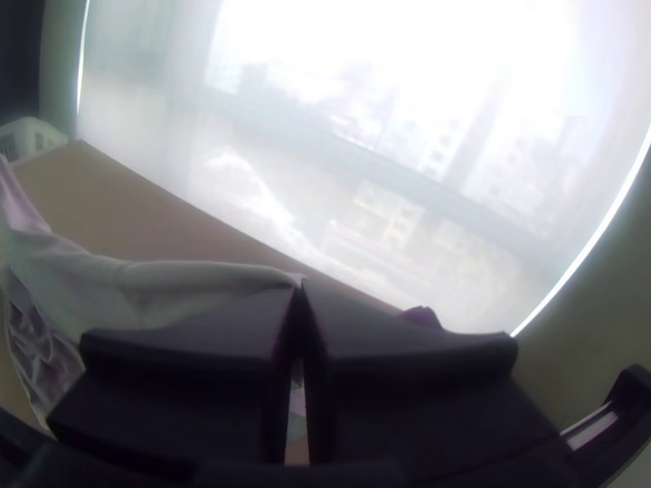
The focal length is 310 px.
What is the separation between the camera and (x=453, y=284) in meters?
0.823

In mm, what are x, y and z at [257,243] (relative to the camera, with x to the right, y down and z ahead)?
(-150, 0, 677)

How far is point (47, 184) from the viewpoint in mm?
536

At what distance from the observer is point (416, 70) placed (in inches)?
22.79

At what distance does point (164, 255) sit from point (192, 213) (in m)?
0.152

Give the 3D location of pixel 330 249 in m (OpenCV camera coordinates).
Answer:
(0.014, 0.017, 0.884)

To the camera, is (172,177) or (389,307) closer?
(389,307)

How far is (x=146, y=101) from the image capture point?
81.4 centimetres

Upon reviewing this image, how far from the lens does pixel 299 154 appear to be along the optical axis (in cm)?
76.6

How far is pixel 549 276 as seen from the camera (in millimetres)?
708

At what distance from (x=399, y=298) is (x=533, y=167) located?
0.523 m

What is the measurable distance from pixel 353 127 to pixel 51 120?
1580 millimetres

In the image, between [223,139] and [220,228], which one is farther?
[223,139]

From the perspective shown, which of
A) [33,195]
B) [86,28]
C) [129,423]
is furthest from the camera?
[86,28]

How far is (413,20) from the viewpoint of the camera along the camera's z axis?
1.700ft

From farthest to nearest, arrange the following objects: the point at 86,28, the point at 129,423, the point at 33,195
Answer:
the point at 86,28, the point at 33,195, the point at 129,423

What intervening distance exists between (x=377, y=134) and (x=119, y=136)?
36.78 inches

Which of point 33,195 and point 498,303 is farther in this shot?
point 498,303

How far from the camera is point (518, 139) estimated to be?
0.577m

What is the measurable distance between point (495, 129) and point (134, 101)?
108.9cm

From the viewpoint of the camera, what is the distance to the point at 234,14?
605 mm

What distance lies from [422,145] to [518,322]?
626mm

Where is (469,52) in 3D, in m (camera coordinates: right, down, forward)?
(0.320, -0.394, 0.519)
